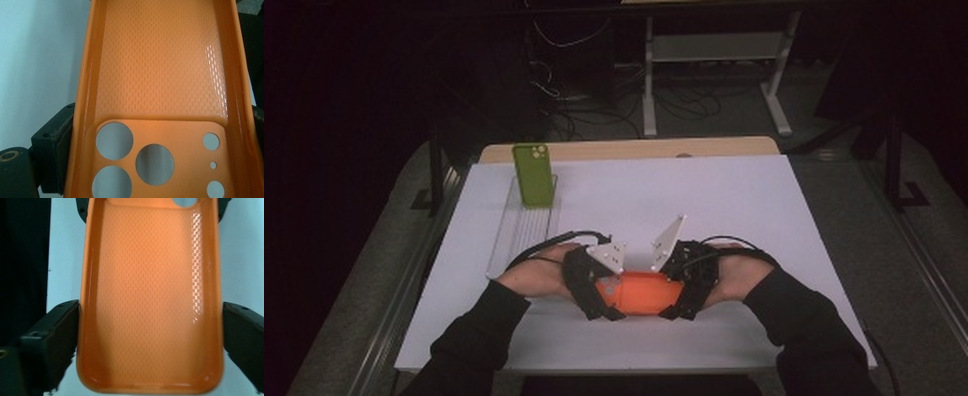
| true distance point [125, 11] to point [221, 118] | 3 inches |
| true distance point [72, 126] to the case at [162, 74] | 2 inches |
| true distance point [218, 103] to point [180, 65] | 1 inch |
| viewer distance to point [158, 56] | 4 inches |
| range to point [221, 118] | 3 inches |
